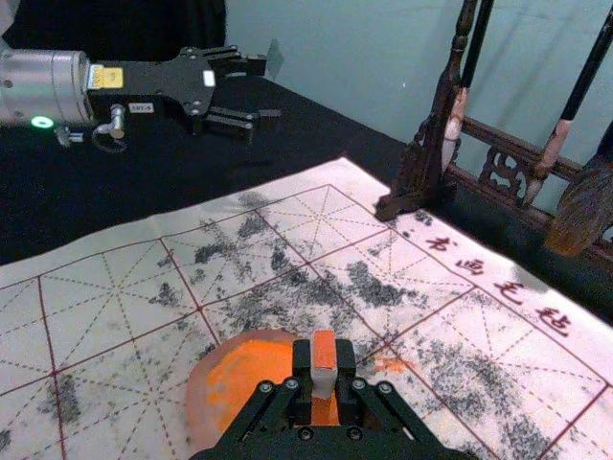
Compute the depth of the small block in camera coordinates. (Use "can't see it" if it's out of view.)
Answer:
About 5.7 inches
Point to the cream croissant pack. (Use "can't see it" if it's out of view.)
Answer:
can't see it
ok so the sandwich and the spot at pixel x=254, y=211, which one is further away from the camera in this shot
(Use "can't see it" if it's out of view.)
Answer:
can't see it
